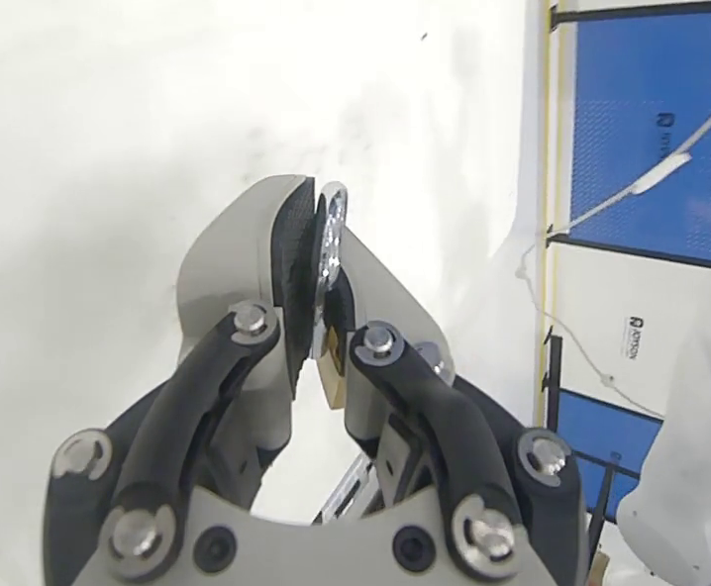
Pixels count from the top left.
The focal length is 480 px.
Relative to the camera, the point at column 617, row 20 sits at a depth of 2.38m.
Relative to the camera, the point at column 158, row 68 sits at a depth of 0.15m.
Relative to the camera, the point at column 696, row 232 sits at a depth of 2.84m.
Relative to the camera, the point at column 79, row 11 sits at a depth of 0.13m.
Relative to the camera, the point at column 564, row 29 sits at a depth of 2.54m.
